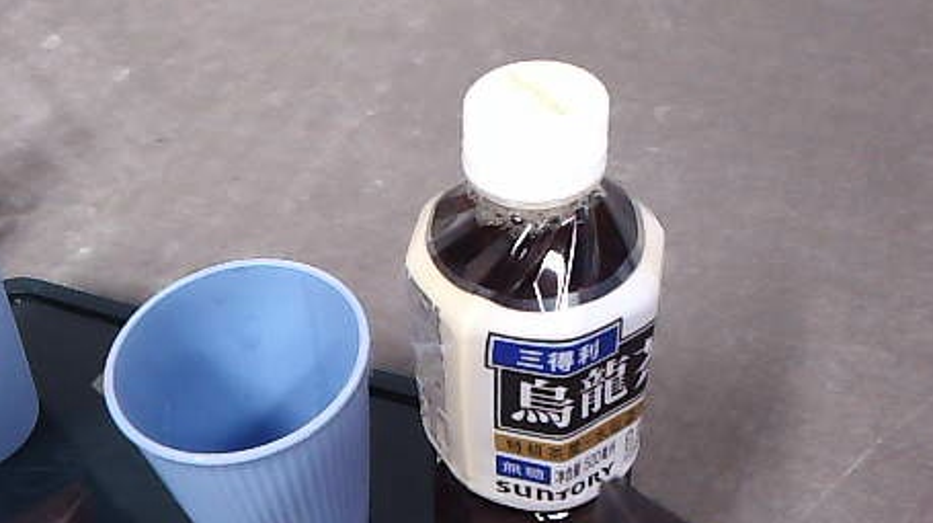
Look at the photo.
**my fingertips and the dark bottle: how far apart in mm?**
102 mm

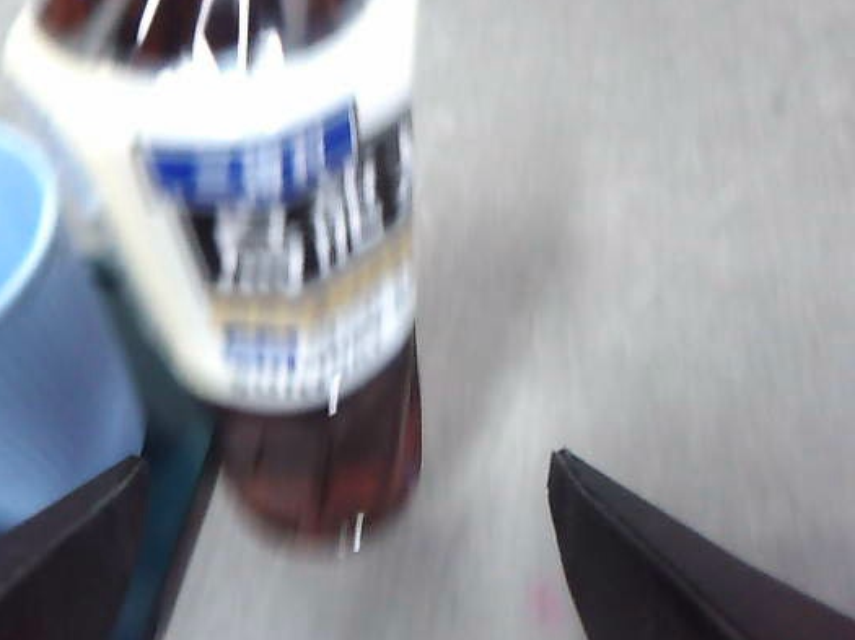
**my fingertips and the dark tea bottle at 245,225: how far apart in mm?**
47 mm

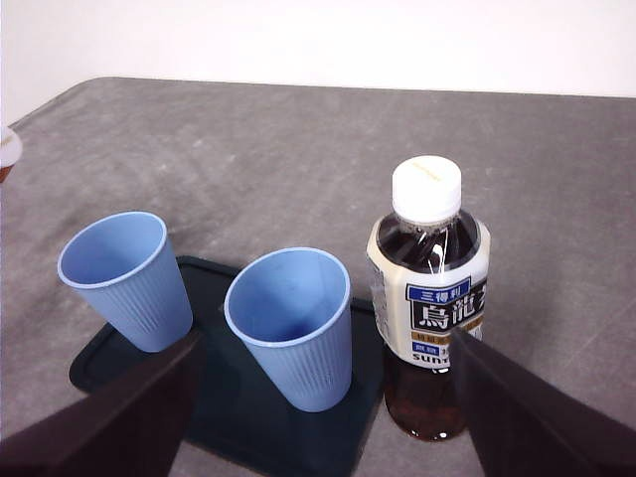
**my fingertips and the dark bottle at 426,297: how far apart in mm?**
99 mm

